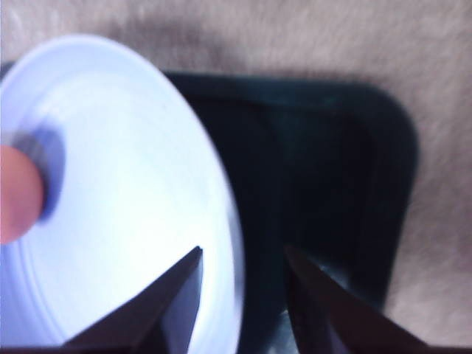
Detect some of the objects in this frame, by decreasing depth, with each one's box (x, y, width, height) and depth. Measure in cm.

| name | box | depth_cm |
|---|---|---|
| orange round object | [0, 145, 44, 99] | 17.3 |
| white plate | [1, 35, 242, 318] | 16.5 |
| dark green tray | [167, 73, 251, 280] | 12.5 |

